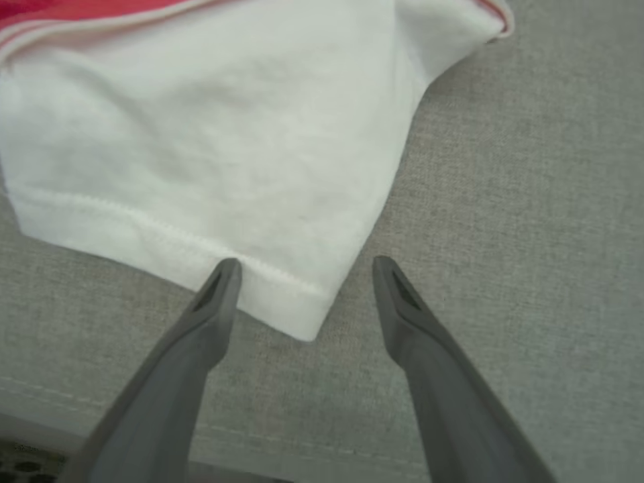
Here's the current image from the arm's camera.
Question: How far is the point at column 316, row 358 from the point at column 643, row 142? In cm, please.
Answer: about 15.6cm

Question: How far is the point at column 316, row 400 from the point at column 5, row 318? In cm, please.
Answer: about 11.2cm

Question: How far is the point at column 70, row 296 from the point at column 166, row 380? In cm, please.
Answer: about 7.2cm

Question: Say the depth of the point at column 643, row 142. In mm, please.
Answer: about 138mm

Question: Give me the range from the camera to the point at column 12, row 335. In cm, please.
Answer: about 10.3cm

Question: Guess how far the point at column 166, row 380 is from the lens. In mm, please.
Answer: about 65mm

